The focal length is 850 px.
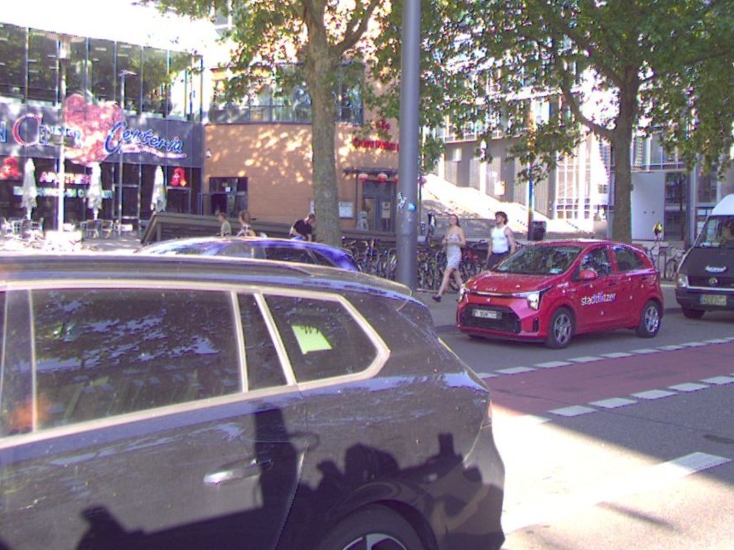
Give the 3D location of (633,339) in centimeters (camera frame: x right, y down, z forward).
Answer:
(391, 89, 1272)

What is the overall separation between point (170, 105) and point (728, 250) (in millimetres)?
36813

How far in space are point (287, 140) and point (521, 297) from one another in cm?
3439

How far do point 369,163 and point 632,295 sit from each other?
33341 millimetres

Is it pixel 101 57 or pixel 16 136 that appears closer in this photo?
pixel 16 136

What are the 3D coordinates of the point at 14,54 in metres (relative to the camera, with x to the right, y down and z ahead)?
(-20.29, -12.22, 47.28)

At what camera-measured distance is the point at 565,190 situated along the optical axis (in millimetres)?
77234

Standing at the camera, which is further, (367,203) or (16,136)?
(367,203)

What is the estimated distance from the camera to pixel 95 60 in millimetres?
48587

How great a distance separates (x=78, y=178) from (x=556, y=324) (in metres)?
34.8

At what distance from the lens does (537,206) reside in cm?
7593

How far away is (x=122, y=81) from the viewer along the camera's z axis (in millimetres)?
50149

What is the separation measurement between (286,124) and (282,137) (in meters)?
0.72

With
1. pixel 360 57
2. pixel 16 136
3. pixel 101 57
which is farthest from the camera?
pixel 101 57

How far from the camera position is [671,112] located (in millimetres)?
34875

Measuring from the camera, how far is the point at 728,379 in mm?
9230

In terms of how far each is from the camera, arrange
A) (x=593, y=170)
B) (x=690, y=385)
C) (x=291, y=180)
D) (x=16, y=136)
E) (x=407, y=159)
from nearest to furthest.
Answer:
(x=690, y=385) < (x=407, y=159) < (x=16, y=136) < (x=291, y=180) < (x=593, y=170)

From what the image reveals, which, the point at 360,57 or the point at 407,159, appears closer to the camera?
the point at 407,159

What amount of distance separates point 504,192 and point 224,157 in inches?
1544

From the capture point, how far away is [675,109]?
1394 inches

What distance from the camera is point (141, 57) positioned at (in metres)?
43.2

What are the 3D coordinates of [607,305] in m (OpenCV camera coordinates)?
(3.46, 0.40, 12.46)

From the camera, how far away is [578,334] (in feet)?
42.8
